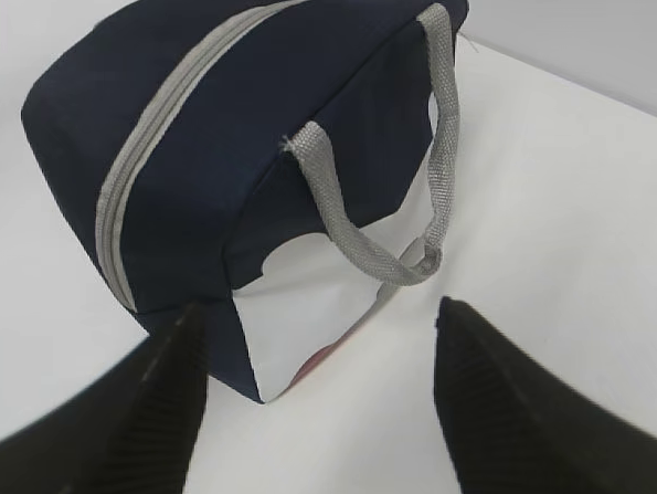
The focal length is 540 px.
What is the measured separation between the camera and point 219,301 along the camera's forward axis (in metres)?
0.30

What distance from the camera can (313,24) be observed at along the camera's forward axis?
0.814 feet

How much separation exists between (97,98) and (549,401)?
21.8 cm

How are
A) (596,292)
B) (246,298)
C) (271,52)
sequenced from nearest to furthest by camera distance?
(271,52)
(246,298)
(596,292)

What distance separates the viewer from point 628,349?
14.81 inches

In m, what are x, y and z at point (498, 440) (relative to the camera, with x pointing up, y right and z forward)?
(-0.030, 0.027, 0.087)

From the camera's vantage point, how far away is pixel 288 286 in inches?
12.26

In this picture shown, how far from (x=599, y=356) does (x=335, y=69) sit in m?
0.28

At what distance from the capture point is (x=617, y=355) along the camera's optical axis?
374 millimetres

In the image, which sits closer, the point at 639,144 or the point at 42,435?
the point at 42,435

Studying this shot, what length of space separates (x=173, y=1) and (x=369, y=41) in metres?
0.10

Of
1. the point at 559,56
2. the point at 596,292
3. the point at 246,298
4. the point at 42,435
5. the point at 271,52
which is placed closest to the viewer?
the point at 42,435

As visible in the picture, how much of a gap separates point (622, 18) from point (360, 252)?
0.39 metres

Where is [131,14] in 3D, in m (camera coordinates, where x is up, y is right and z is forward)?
(0.108, -0.092, 0.251)

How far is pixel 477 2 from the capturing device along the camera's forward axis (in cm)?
54.9

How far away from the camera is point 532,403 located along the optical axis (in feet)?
0.26

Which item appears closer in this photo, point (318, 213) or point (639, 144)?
point (318, 213)

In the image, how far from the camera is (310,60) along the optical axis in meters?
0.23

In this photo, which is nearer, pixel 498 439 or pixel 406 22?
pixel 498 439

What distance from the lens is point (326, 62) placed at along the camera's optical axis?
0.23 m

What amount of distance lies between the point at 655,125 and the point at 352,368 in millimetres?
360

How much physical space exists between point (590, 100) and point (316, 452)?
0.41 meters

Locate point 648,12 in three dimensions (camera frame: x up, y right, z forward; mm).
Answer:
(200, 274, 461)
